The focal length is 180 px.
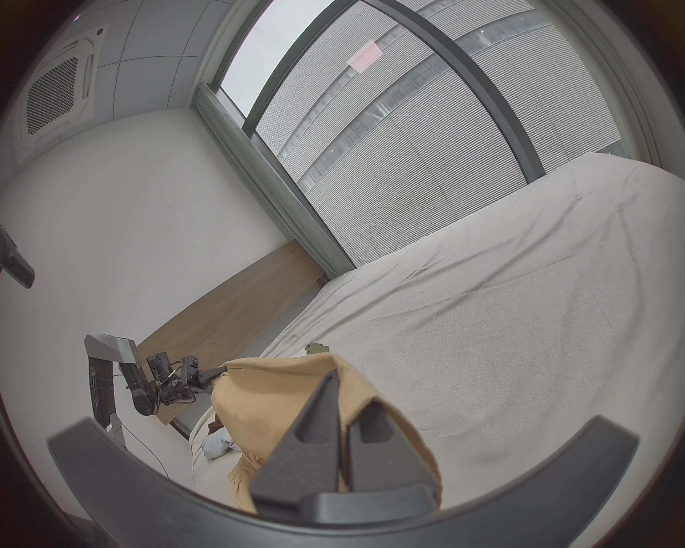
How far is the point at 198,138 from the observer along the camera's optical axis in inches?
46.81

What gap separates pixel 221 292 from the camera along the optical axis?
1.00 metres

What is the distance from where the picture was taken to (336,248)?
1417 millimetres

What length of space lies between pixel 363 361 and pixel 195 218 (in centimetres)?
139.8

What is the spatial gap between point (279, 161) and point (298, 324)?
135.1cm

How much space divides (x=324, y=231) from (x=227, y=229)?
2.436 feet

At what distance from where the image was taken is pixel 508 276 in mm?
326

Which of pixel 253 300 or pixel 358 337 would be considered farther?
pixel 253 300

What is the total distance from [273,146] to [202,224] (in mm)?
900

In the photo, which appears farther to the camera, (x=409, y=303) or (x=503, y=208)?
(x=503, y=208)

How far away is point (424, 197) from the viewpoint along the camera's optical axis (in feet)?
3.38

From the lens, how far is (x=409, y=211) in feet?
3.67

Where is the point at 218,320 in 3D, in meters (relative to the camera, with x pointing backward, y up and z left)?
(-0.929, -0.266, 0.713)

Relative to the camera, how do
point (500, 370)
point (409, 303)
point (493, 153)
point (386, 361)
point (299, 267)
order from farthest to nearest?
point (299, 267) > point (493, 153) > point (409, 303) > point (386, 361) > point (500, 370)

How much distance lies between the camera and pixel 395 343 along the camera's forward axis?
42.0cm

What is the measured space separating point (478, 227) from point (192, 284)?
4.944ft

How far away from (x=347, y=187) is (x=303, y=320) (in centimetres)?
94.9

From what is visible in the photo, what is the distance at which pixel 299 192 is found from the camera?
144.2 centimetres

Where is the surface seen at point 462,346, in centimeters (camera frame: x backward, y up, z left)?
(-28.4, -13.0, -21.8)

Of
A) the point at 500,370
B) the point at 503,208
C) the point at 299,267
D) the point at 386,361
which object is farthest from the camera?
the point at 299,267

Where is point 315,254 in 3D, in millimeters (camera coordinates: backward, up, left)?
(-1490, 167, 214)

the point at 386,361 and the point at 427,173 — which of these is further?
the point at 427,173

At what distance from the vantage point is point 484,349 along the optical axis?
247mm
